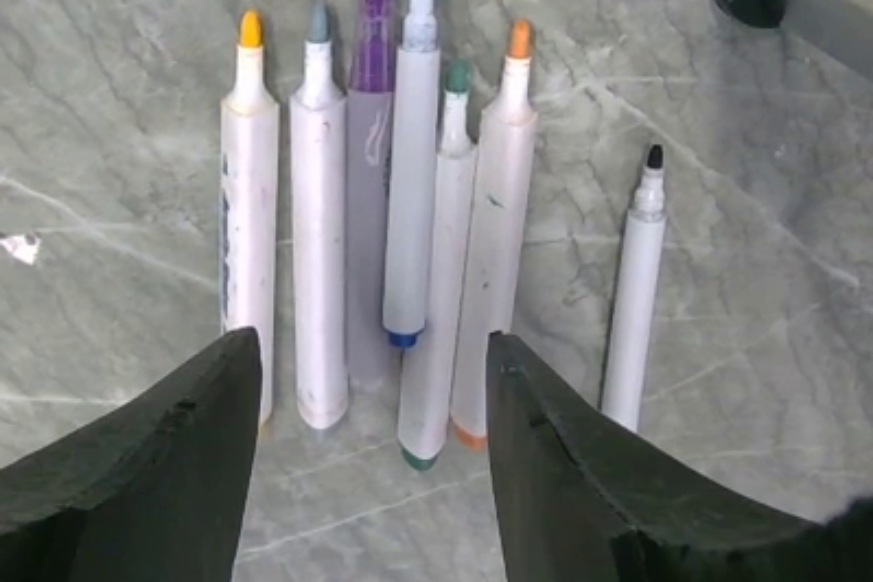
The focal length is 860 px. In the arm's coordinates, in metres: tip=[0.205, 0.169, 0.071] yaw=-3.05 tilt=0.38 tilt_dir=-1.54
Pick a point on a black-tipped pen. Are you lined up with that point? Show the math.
Black-tipped pen: at (635, 294)
Going straight down, the gripper lands at: (371, 213)
Gap right in the picture ≈ 0.064 m
Gap up in the picture ≈ -0.024 m
Picture right, in the arm's axes = (cos(yaw), sin(yaw)) = (cos(-3.05), sin(-3.05)) = (-0.996, -0.091)
Picture up, in the arm's axes = (-sin(yaw), cos(yaw)) = (0.091, -0.996)
Move = gap right · picture right + gap up · picture up = 0.064 · (-0.996, -0.091) + (-0.024) · (0.091, -0.996) = (-0.066, 0.018) m
New position = tip + move = (0.205, 0.169) + (-0.066, 0.018) = (0.139, 0.187) m
Distance to move = √((-0.066)² + 0.018²) = 0.068 m
Lined up (within 0.02 m)? 0.068 ≥ 0.02, so no
